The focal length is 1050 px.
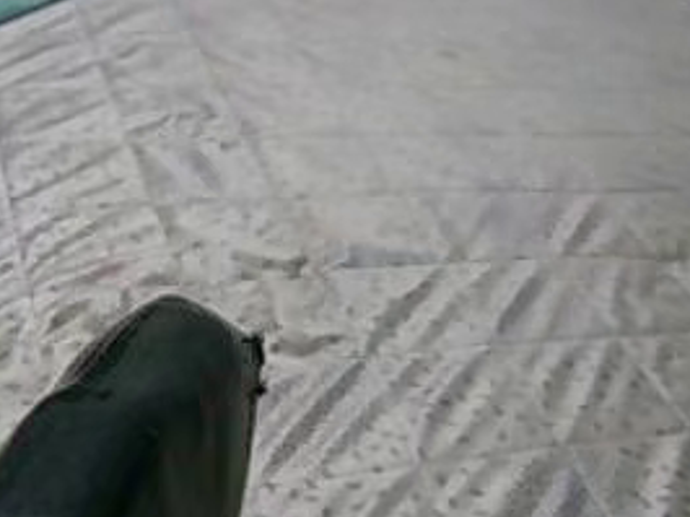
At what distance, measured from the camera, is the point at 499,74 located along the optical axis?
1080 millimetres

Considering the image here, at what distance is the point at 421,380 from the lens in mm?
682

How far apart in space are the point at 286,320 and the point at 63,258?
0.518 feet

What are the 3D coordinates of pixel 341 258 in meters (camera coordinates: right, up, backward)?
(-0.002, -0.001, -0.784)

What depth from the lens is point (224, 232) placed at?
796 millimetres

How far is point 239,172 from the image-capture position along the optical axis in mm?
863

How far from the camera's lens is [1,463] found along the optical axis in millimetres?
71

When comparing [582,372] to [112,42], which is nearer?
[582,372]

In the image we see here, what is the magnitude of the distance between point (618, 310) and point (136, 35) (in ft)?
1.756

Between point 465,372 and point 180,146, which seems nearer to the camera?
point 465,372

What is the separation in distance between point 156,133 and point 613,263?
1.258 feet

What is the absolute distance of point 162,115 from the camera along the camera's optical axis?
3.037ft

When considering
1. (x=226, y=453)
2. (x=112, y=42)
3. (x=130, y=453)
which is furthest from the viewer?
(x=112, y=42)

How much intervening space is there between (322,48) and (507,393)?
1.657ft

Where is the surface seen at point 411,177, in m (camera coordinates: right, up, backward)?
(0.056, 0.066, -0.891)

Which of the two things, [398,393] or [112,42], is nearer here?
[398,393]

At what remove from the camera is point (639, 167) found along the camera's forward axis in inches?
37.72

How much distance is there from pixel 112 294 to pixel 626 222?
42.0 cm

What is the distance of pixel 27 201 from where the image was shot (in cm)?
79.9

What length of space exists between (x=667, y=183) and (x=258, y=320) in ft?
1.416

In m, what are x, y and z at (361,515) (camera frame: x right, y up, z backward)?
(0.009, -0.143, -0.586)

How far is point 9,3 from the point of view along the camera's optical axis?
3.444 ft

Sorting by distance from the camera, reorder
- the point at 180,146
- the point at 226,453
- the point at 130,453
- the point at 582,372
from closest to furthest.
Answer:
the point at 130,453, the point at 226,453, the point at 582,372, the point at 180,146
